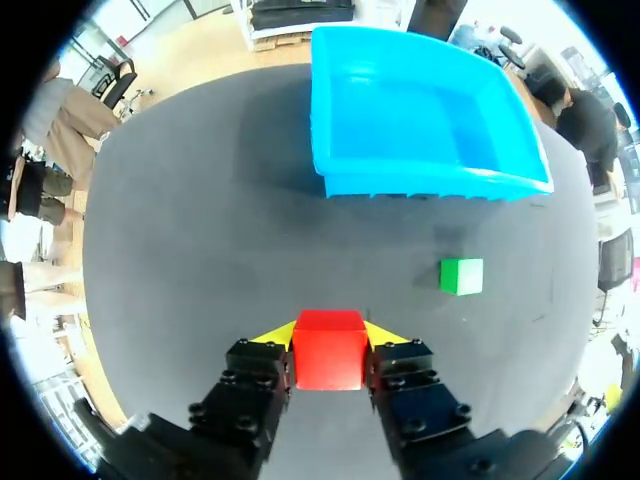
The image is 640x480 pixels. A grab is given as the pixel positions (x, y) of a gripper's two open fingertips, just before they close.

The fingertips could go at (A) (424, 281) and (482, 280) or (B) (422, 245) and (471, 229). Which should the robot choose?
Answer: A

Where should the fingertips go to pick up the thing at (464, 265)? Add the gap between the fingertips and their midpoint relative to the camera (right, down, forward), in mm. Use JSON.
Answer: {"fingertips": [[437, 240], [470, 306]], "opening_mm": 76, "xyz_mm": [116, 28, 166]}

